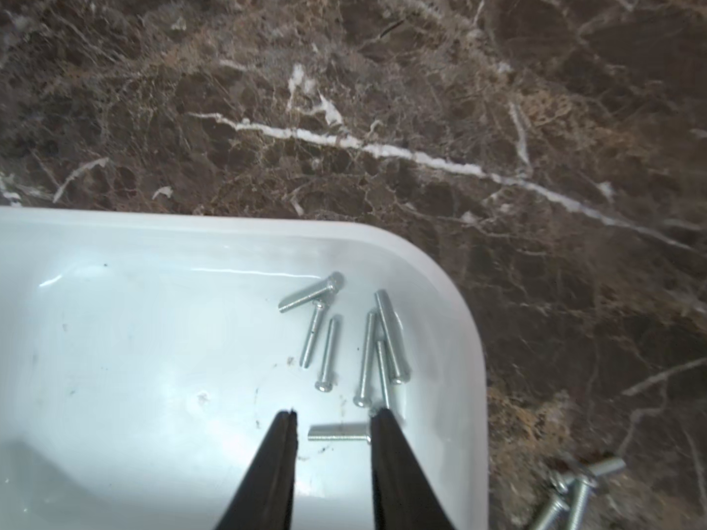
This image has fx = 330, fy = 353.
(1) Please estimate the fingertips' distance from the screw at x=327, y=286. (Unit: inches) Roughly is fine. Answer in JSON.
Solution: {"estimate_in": 3}
